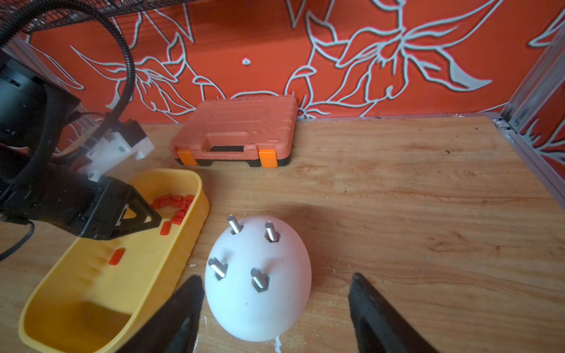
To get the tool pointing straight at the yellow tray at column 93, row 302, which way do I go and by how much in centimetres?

left 27.7, down 20.8

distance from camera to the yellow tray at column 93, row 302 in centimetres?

29.7

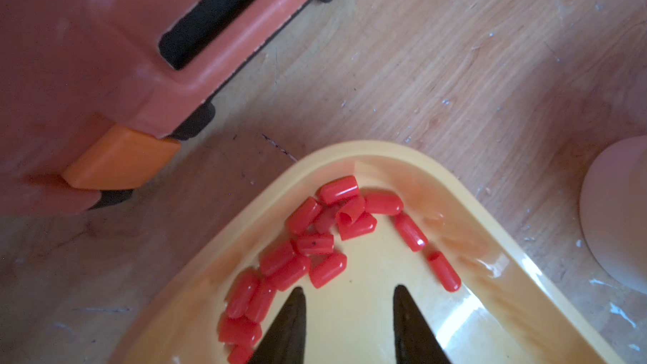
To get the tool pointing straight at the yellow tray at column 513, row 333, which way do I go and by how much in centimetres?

right 10.5, down 7.1

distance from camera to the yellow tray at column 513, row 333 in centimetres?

15.1

